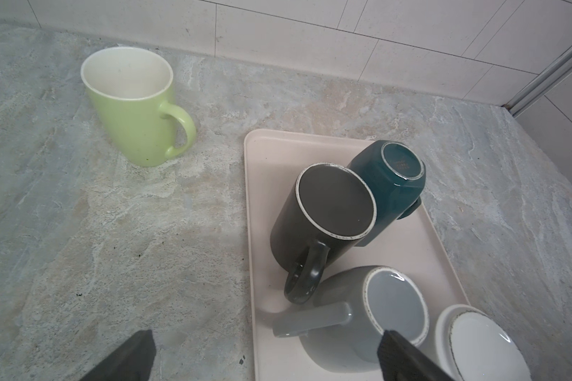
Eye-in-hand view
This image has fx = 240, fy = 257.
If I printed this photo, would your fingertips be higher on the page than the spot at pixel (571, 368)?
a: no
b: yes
b
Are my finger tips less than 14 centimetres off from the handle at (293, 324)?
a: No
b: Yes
b
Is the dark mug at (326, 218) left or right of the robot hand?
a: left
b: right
b
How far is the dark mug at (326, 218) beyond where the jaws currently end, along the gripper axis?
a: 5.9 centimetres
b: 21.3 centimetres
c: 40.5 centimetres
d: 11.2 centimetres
d
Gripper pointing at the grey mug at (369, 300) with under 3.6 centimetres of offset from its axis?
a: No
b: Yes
a
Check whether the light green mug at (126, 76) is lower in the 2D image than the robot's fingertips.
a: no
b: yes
a
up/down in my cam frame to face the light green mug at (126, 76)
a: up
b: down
a
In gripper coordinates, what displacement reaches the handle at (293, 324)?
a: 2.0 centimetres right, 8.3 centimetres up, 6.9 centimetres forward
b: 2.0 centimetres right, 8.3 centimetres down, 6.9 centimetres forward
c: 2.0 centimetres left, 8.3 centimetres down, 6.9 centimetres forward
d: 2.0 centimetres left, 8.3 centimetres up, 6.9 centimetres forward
b
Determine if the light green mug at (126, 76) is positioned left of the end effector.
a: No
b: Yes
b
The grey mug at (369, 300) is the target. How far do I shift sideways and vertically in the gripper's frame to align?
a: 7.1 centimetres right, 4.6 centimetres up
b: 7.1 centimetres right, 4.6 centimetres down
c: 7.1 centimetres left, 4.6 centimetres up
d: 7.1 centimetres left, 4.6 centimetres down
b
